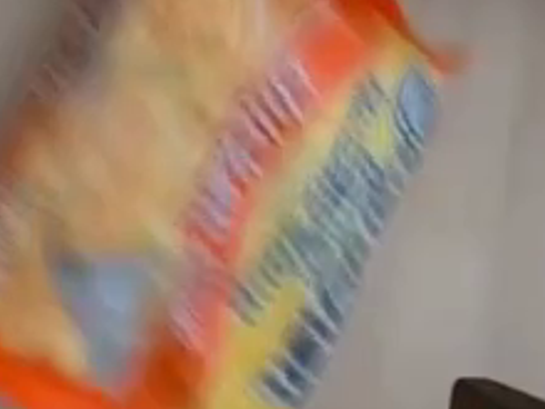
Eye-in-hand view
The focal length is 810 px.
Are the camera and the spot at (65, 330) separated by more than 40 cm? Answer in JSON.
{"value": false}

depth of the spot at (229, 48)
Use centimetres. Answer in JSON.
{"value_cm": 18}

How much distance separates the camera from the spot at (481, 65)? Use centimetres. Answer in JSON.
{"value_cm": 30}

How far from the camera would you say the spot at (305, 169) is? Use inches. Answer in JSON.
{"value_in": 8}

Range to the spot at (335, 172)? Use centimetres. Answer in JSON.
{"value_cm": 21}

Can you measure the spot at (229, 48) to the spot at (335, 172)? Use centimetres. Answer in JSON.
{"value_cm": 5}

